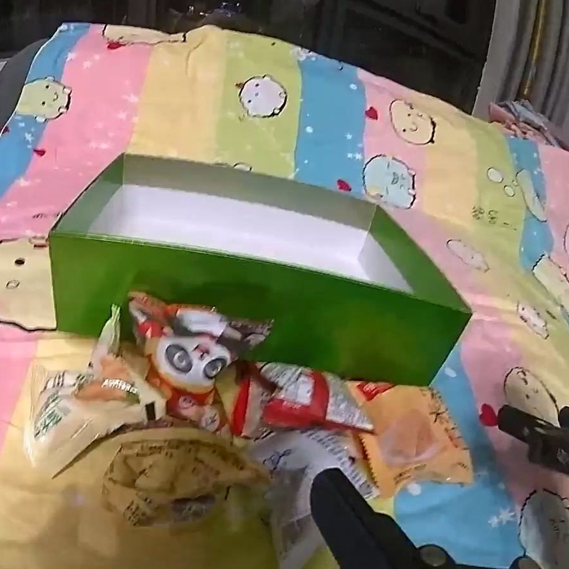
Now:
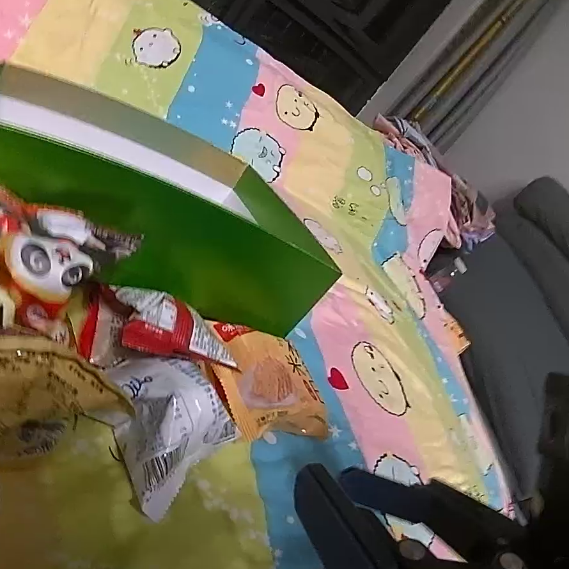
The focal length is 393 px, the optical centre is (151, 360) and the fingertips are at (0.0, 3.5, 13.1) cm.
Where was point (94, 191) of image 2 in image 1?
[229, 281]
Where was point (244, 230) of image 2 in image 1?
[374, 295]
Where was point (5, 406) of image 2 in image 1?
[160, 486]
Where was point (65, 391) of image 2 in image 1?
[208, 473]
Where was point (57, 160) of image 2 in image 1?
[191, 262]
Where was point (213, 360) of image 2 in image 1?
[349, 426]
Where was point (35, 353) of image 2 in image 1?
[184, 441]
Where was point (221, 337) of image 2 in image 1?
[362, 398]
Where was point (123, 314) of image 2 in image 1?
[269, 388]
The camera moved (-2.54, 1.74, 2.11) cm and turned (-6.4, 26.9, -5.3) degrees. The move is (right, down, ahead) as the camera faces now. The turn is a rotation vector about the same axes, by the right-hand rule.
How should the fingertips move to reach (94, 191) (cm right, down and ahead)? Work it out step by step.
Same point in image 1: (229, 281)
Lens distortion: too large to triangulate
Depth by eye: about 18.2 cm
Right of the camera: about -2.9 cm
Down from the camera: about -8.4 cm
From the fingertips = (right, down, depth) - fingertips = (-2.9, -8.4, 18.2) - (0.0, 3.5, 13.1) = (-2.9, -11.9, 5.1) cm
If I closed now, would that point be between the fingertips? no
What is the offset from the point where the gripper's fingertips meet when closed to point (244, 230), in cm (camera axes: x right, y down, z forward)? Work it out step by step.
Same point in image 1: (374, 295)
Lens distortion: too large to triangulate
Depth by eye: about 20.8 cm
Right of the camera: about 5.2 cm
Down from the camera: about -7.3 cm
From the fingertips = (right, down, depth) - fingertips = (5.2, -7.3, 20.8) - (0.0, 3.5, 13.1) = (5.2, -10.8, 7.7) cm
If I closed now, would that point be between the fingertips? no
